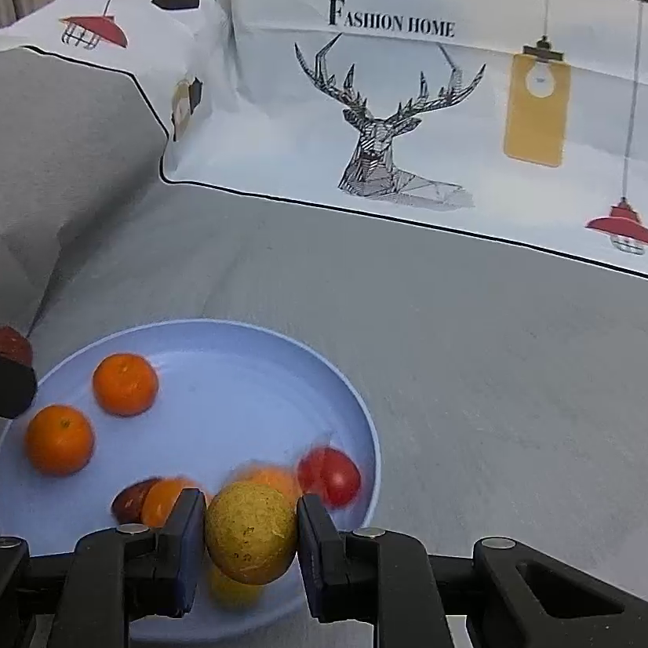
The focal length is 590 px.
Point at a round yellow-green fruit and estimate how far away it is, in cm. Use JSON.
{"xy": [249, 531], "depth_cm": 12.4}
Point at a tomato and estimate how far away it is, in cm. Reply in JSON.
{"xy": [331, 476], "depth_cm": 27.0}
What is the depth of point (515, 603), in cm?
7.0
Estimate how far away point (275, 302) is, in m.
0.403
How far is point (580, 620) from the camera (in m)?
0.063
